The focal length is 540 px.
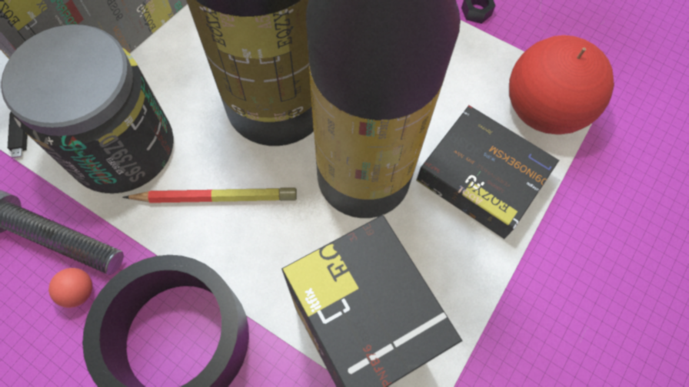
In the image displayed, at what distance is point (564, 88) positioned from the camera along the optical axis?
39.4 cm

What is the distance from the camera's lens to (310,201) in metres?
0.43

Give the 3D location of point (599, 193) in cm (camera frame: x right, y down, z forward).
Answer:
(20.6, 0.0, 43.5)

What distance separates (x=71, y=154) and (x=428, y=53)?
24.9 cm

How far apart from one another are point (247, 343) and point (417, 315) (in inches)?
6.14

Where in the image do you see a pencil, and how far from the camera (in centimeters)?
(216, 195), 41.6 centimeters

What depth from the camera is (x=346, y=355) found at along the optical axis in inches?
10.53

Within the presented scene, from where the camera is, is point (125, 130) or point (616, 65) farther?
point (616, 65)

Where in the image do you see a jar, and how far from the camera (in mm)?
[88,107], 334 mm

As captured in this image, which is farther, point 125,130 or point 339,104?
point 125,130

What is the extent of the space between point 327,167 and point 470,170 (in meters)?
0.12

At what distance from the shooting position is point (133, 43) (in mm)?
473

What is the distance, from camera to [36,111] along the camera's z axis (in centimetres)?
33.2

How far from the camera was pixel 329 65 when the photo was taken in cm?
25.6

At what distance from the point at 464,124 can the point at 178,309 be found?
10.19 inches

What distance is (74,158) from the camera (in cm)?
36.3

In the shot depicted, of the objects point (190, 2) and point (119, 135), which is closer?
point (190, 2)

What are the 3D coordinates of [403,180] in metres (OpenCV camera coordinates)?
(0.041, -0.009, 0.375)

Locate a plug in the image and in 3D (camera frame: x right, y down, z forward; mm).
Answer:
(16, 138), at (-264, -44, 434)

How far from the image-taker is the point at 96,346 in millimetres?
334

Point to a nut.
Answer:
(477, 12)
